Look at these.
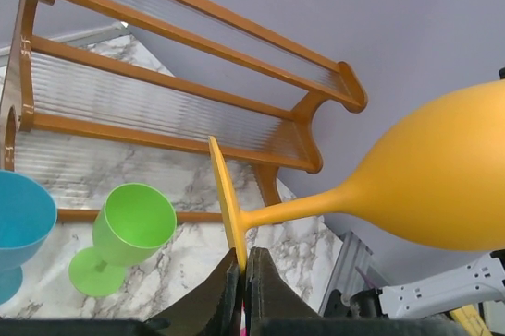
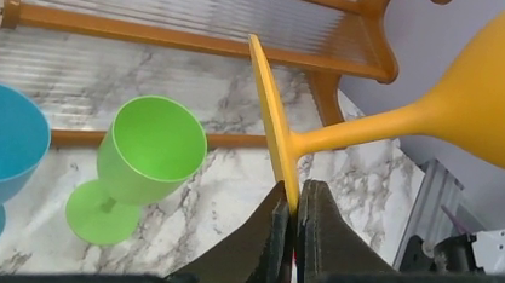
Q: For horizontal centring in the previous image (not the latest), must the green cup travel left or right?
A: right
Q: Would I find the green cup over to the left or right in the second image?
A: left
